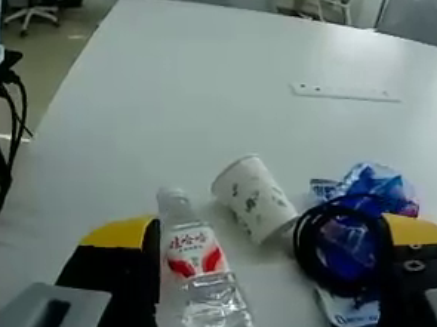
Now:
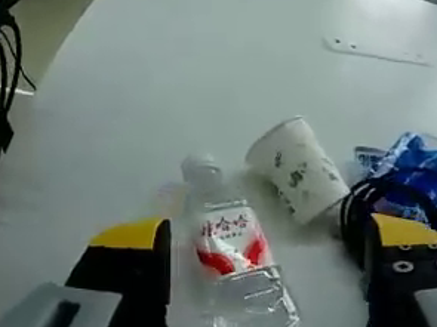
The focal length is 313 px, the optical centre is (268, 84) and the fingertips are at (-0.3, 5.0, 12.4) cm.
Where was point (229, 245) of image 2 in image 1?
[192, 255]
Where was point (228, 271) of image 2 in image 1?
[191, 275]
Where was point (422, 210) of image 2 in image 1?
[368, 230]
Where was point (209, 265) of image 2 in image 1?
[177, 271]
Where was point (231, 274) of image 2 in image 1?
[193, 277]
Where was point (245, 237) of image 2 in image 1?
[204, 249]
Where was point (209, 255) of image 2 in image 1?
[177, 263]
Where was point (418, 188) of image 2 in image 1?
[367, 211]
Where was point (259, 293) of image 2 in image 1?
[220, 295]
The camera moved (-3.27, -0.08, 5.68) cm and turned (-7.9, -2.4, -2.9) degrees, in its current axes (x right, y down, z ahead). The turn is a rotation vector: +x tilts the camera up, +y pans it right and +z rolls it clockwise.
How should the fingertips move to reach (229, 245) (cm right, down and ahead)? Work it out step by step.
In image 1: (192, 255)
Lens distortion: too large to triangulate
Estimated depth ~ 18.0 cm
Right of the camera ~ -2.4 cm
Down from the camera ~ 10.3 cm
From the fingertips = (right, down, depth) - fingertips = (-2.4, 10.3, 18.0) - (-0.3, 5.0, 12.4) = (-2.1, 5.3, 5.6) cm
Between the fingers? no
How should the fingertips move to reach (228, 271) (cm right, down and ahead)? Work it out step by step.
In image 1: (191, 275)
Lens distortion: too large to triangulate
Estimated depth ~ 16.7 cm
Right of the camera ~ -2.4 cm
Down from the camera ~ 11.6 cm
From the fingertips = (right, down, depth) - fingertips = (-2.4, 11.6, 16.7) - (-0.3, 5.0, 12.4) = (-2.1, 6.6, 4.3) cm
Between the fingers? no
